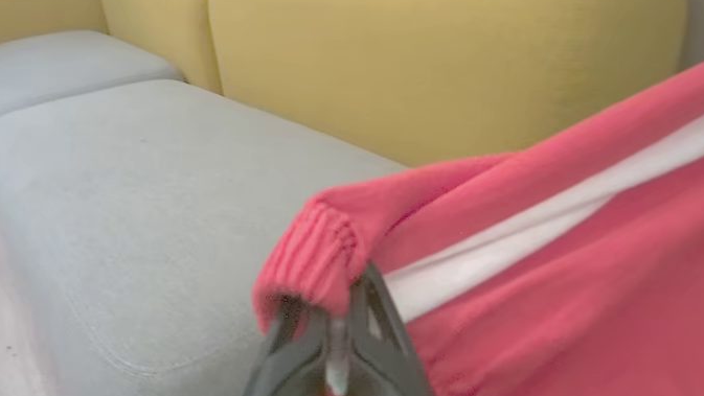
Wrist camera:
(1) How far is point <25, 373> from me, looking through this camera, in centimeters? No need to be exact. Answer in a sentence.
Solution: The range from the camera to point <25, 373> is 93 centimeters.
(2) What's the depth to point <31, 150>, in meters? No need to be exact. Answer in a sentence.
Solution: In this image, the depth of point <31, 150> is roughly 0.97 meters.
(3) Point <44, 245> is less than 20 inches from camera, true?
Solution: No
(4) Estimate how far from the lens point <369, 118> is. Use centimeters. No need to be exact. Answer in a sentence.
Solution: In camera coordinates, point <369, 118> has a depth of 99 centimeters.
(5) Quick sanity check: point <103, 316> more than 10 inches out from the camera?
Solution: Yes
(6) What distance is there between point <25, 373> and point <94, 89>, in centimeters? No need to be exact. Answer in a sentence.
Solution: As the crow flies, point <25, 373> to point <94, 89> is 83 centimeters.
